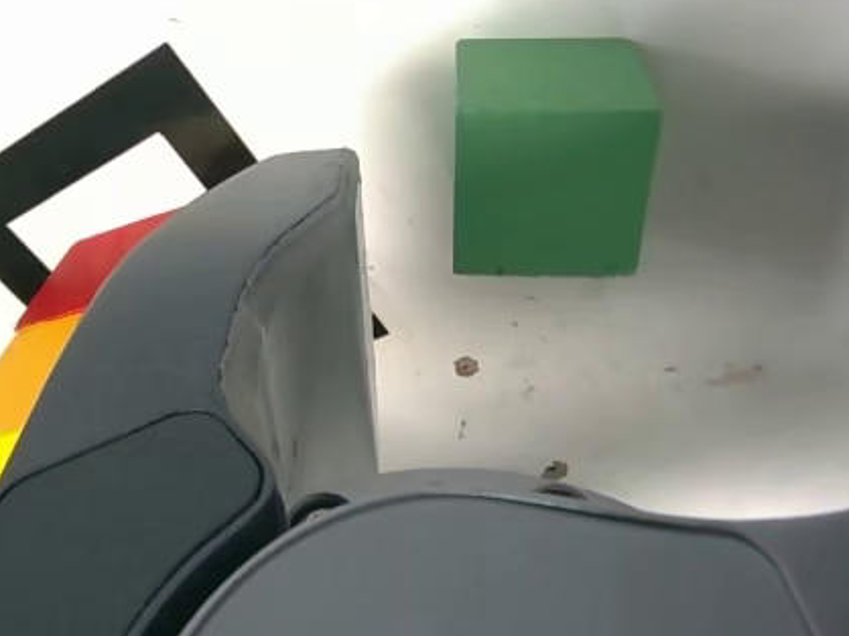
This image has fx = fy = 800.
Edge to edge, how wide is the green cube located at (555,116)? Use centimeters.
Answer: For the green cube located at (555,116), the width is 3.9 centimeters.
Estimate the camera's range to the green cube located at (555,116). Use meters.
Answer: In camera coordinates, the green cube located at (555,116) has a depth of 0.154 meters.
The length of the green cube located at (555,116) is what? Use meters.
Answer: Measured end to end, the green cube located at (555,116) is approximately 0.054 meters.
